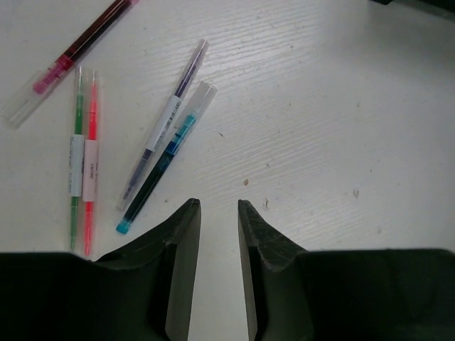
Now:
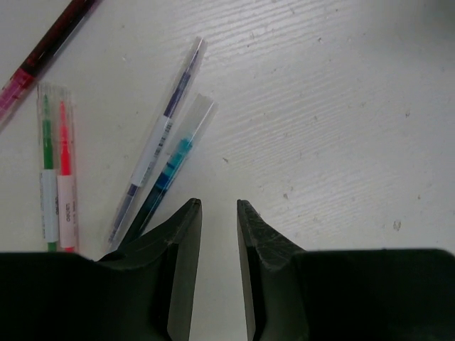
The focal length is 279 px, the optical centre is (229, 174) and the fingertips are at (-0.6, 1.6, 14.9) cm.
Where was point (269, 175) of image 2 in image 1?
[255, 147]
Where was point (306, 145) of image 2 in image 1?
[283, 125]
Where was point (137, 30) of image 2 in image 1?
[156, 32]
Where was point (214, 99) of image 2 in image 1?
[213, 85]
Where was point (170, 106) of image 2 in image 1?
[179, 89]
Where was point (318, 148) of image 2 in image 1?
[293, 128]
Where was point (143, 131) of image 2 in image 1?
[157, 108]
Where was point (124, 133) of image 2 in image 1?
[141, 110]
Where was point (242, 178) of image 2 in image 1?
[234, 150]
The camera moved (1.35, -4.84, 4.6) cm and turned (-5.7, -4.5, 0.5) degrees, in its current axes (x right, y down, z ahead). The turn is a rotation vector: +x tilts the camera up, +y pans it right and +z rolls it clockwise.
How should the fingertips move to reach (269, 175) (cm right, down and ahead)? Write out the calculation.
In image 1: (255, 147)
Lens distortion: small
Without the rotation = (255, 147) rotated by (5.7, 4.5, -0.5) degrees = (278, 118)
Disparity in y = 118 - 175 = -57 px
Pixels from centre = 118 - 174 = -56 px
Depth = (focal length · move down - pixels from centre · move ahead) / disparity = (279 · (-4.84) - (-56) · 4.6) / (-57) = (-1350.36 - (-257.6)) / (-57) = -1092.76 / (-57) = 19.2 cm
Right of the camera = (x - centre x) · depth / focal length = (269 - 229) · 19.2 / 279 = 2.8 cm
Down from the camera = (y - centre y) · depth / focal length = (175 - 174) · 19.2 / 279 = 0.1 cm
From the fingertips = (right, down, depth) - fingertips = (2.8, 0.1, 19.2) - (-0.6, 1.6, 14.9) = (3.4, -1.5, 4.3) cm
Between the fingers? no
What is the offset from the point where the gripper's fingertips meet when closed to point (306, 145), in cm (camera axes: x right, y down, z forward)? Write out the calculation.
In image 1: (283, 125)
Lens distortion: small
Without the rotation = (283, 125) rotated by (5.7, 4.5, -0.5) degrees = (307, 94)
Disparity in y = 94 - 145 = -51 px
Pixels from centre = 94 - 174 = -80 px
Depth = (focal length · move down - pixels from centre · move ahead) / disparity = (279 · (-4.84) - (-80) · 4.6) / (-51) = (-1350.36 - (-368)) / (-51) = -982.36 / (-51) = 19.3 cm
Right of the camera = (x - centre x) · depth / focal length = (306 - 229) · 19.3 / 279 = 5.3 cm
Down from the camera = (y - centre y) · depth / focal length = (145 - 174) · 19.3 / 279 = -2.0 cm
From the fingertips = (right, down, depth) - fingertips = (5.3, -2.0, 19.3) - (-0.6, 1.6, 14.9) = (5.9, -3.6, 4.4) cm
Between the fingers? no
